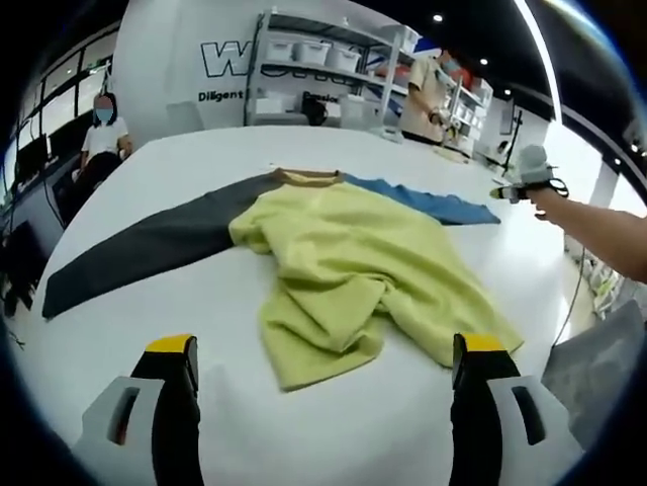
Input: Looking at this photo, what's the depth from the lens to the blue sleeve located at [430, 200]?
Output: 16.6 inches
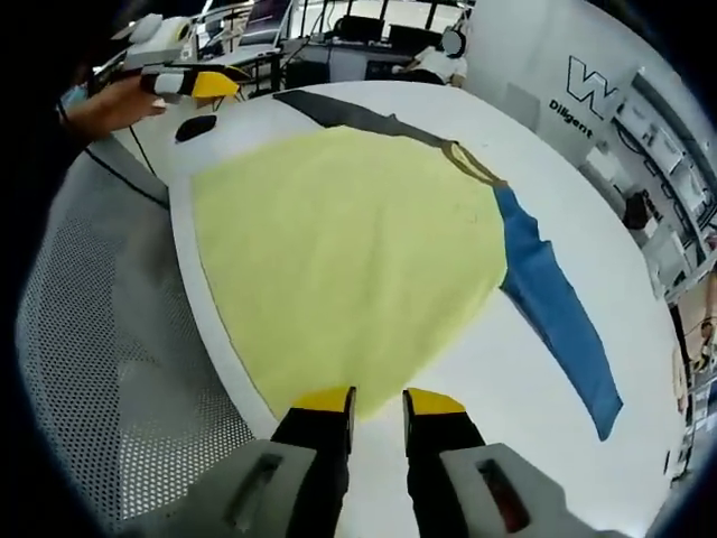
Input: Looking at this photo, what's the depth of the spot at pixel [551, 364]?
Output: 7.6 inches
